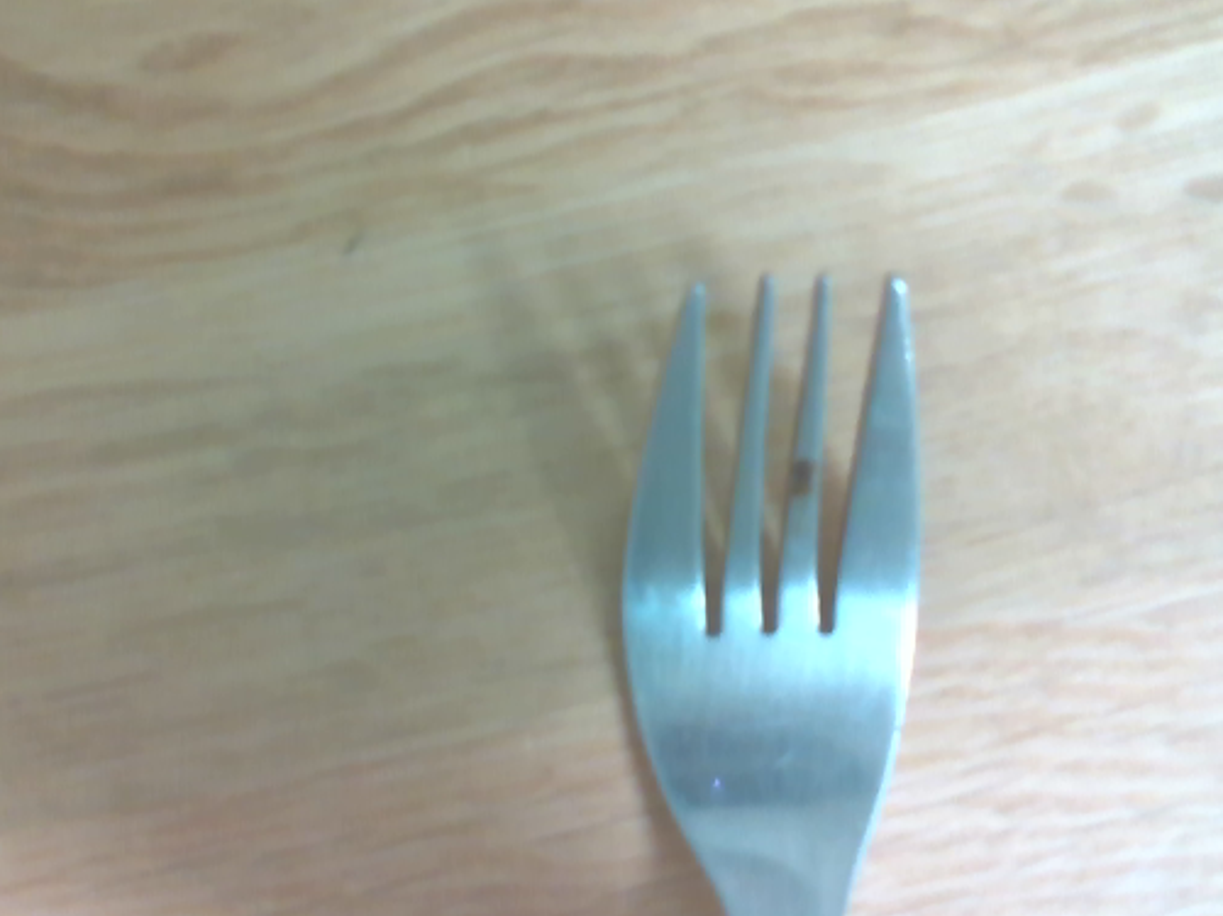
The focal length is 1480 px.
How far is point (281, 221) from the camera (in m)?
0.15
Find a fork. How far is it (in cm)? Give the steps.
Pixel: (770, 719)
Opposite edges: (626, 648), (911, 648)
Apparent size = 911 - 626 = 285 px
Actual size ~ 2.7 cm
Depth = focal length * actual size / apparent size = 1480 * 2.7 / 285 = 14.0 cm
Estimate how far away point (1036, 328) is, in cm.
14.5
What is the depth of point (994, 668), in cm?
14.5
